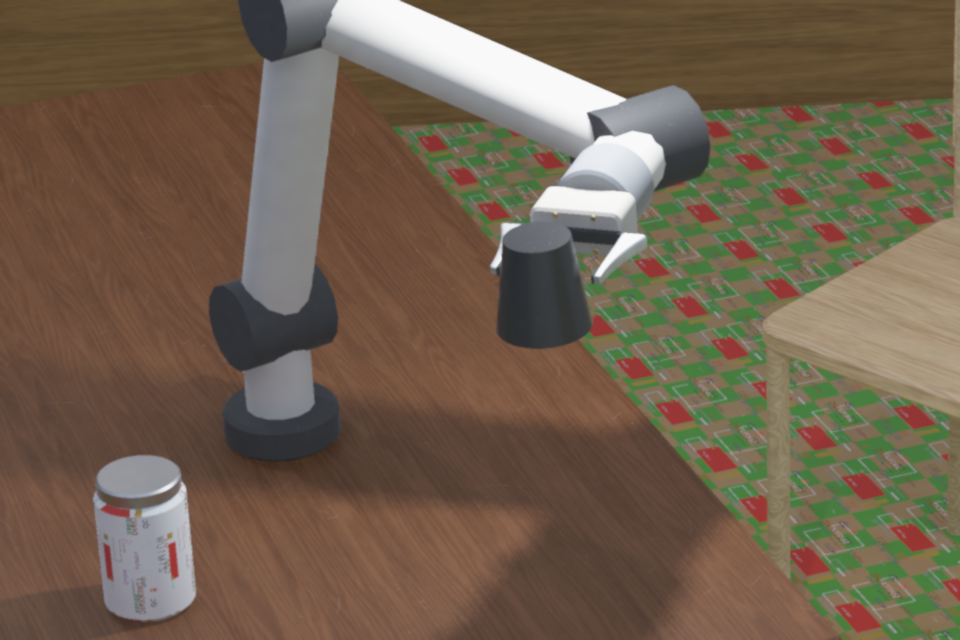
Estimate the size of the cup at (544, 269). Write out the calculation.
Actual size ≈ 10.4 cm
Edge pixels: (544, 222), (544, 348)
Apparent size = 348 - 222 = 126 px
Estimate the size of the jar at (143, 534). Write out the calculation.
Actual size ≈ 14.7 cm
Edge pixels: (135, 456), (153, 621)
Apparent size = √((153 - 135)² + (621 - 456)²) = 166 px
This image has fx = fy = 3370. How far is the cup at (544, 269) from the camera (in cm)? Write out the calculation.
Distance from the camera = focal length × actual size / apparent size = 3370 × 10.4 / 126 = 278.2 cm
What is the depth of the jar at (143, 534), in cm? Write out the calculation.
Distance from the camera = focal length × actual size / apparent size = 3370 × 14.7 / 166 = 298.4 cm
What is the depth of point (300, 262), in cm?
316.2
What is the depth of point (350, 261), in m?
3.648
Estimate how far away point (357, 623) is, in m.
2.978
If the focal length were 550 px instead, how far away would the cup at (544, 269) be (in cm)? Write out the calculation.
Distance from the camera = focal length × actual size / apparent size = 550 × 10.4 / 126 = 45.4 cm
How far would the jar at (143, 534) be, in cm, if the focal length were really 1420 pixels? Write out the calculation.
Distance from the camera = focal length × actual size / apparent size = 1420 × 14.7 / 166 = 125.7 cm
